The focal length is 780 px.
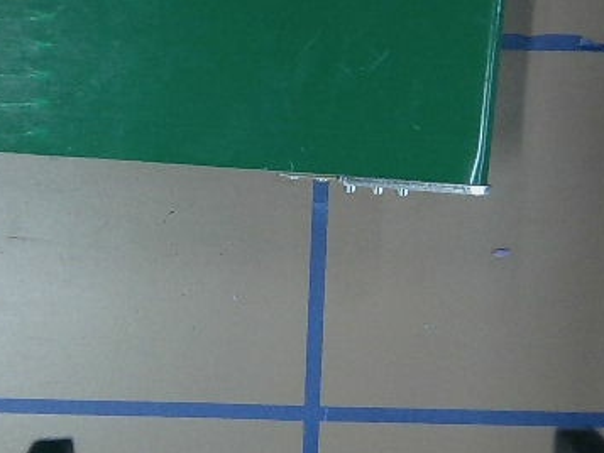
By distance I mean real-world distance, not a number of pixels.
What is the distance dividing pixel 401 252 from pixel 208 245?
0.120 metres

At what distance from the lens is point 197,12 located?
1.290 ft

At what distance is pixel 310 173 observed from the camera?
41.0 centimetres

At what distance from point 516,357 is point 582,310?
0.051 m

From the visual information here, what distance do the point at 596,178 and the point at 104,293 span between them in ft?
1.029

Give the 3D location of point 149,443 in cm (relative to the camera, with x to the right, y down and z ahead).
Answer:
(-9.8, 14.0, 51.4)

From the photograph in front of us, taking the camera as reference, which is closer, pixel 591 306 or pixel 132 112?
pixel 132 112

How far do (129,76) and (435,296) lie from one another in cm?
23.6

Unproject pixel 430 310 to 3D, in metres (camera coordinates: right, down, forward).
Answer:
(0.080, 0.052, 0.504)

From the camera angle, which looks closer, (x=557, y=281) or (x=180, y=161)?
(x=180, y=161)

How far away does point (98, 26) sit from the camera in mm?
392

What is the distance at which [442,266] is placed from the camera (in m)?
0.498

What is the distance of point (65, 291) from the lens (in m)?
0.490

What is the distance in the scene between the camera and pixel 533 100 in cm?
47.9

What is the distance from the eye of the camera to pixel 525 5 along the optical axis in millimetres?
467

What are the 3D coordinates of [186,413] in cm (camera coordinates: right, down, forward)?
(-7.4, 11.9, 51.0)

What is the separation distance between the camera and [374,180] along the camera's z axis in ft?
1.359

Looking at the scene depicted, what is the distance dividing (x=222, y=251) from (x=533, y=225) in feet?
0.636

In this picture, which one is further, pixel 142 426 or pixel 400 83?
pixel 142 426

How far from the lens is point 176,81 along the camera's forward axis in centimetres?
39.9
